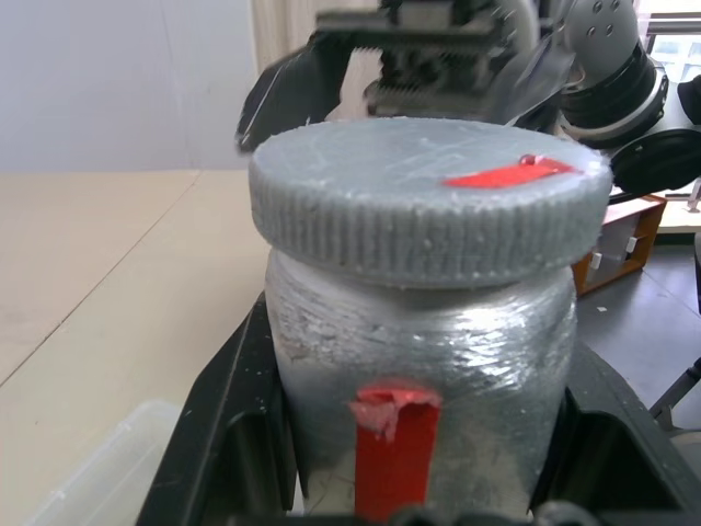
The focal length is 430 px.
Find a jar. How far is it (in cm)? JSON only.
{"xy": [400, 304], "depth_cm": 5.4}
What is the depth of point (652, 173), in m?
0.29
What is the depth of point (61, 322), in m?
0.35
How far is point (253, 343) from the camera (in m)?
0.07
